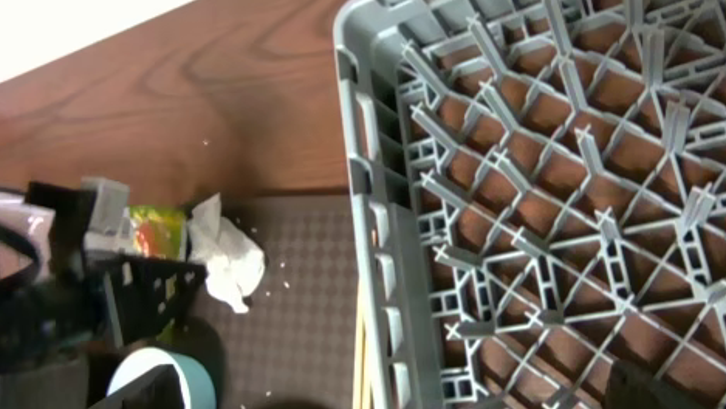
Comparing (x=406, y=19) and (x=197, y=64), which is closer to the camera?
(x=406, y=19)

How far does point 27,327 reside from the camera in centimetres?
35.6

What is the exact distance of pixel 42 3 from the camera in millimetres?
702

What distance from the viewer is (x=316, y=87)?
1.783 ft

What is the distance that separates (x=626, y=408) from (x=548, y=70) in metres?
0.36

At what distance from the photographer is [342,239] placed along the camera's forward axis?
47.9cm

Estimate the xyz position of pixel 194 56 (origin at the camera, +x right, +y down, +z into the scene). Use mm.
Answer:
(-212, -187, 656)

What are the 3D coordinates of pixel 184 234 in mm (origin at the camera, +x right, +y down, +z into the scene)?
(-193, 33, 562)

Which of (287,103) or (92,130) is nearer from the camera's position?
(287,103)

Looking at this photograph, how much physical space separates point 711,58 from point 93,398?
70.2 centimetres

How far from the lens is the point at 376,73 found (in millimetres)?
448

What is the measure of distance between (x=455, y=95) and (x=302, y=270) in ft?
0.72

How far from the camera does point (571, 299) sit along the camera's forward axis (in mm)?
358

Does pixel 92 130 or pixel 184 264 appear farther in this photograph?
pixel 92 130

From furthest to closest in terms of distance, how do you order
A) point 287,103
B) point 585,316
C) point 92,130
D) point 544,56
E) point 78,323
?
point 92,130 → point 287,103 → point 544,56 → point 78,323 → point 585,316

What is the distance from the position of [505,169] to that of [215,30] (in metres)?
0.46

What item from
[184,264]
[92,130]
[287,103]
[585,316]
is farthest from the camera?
[92,130]

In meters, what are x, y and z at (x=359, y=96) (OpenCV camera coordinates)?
(-0.002, -0.088, 0.415)

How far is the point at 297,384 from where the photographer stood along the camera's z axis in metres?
0.47

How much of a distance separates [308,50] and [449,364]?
1.190ft

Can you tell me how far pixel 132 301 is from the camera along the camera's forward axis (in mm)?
403

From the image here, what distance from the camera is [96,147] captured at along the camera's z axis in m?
0.72

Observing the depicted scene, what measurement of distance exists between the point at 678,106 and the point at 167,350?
1.754 feet
